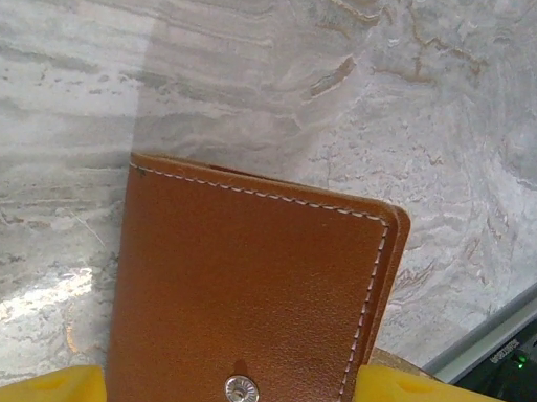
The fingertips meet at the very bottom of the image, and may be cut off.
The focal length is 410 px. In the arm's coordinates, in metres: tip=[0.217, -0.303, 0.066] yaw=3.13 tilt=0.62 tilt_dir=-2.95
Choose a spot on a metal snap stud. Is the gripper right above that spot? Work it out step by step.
Metal snap stud: at (242, 392)
Where the gripper would land: (181, 342)
Offset right in the picture ≈ 0.009 m
Offset up in the picture ≈ -0.011 m
Picture right, in the arm's axes = (cos(yaw), sin(yaw)) = (cos(3.13), sin(3.13)) = (-1.000, 0.012)
Picture up, in the arm's axes = (-sin(yaw), cos(yaw)) = (-0.012, -1.000)
Move = offset right × picture right + offset up × picture up = 0.009 × (-1.000, 0.012) + (-0.011) × (-0.012, -1.000) = (-0.009, 0.011) m
New position = tip + move = (0.217, -0.303) + (-0.009, 0.011) = (0.208, -0.292) m
Distance to move = √((-0.009)² + 0.011²) = 0.014 m
Lined up (within 0.02 m)? 0.014 < 0.02, so yes
